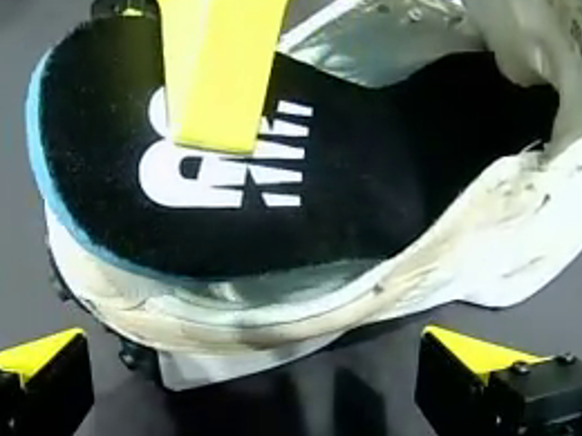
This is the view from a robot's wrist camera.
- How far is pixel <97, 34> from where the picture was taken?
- Close to 7.8 cm.
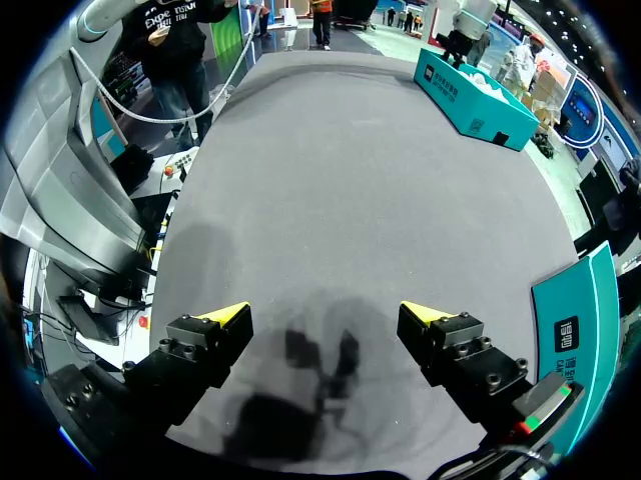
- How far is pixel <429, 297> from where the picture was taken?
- Close to 23.6 cm.
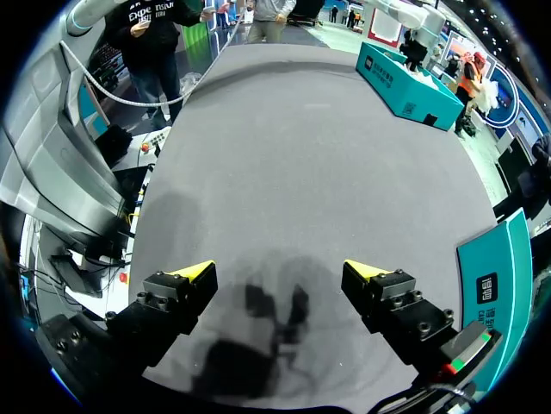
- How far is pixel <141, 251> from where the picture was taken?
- Close to 22.4 cm.
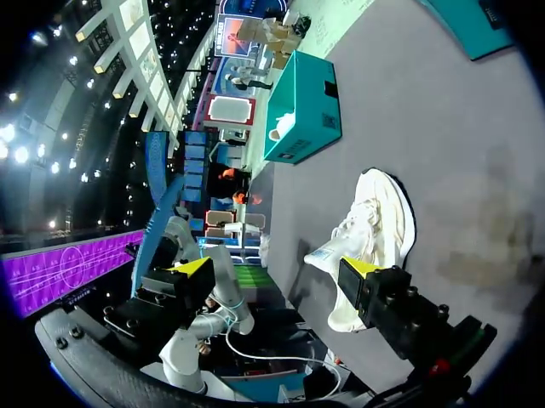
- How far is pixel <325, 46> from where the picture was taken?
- Close to 190.0 cm.
